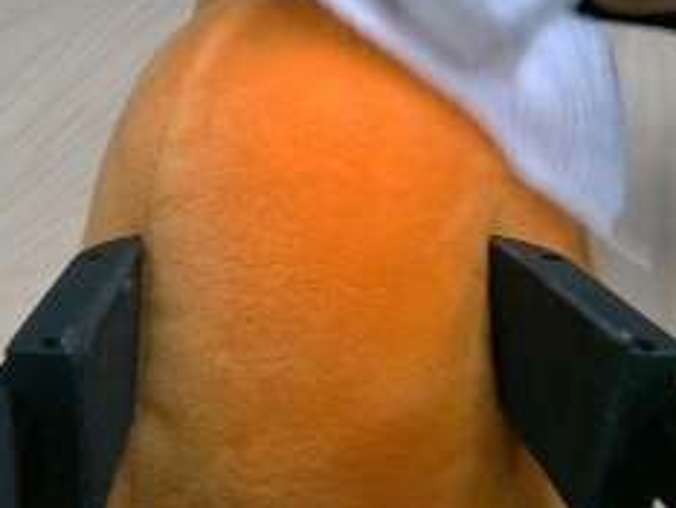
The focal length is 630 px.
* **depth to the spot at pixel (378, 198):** 9.0 cm
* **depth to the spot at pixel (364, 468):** 8.3 cm
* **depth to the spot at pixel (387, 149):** 9.2 cm
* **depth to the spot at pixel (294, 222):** 8.7 cm
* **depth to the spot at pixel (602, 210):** 11.4 cm
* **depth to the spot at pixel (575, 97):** 12.6 cm
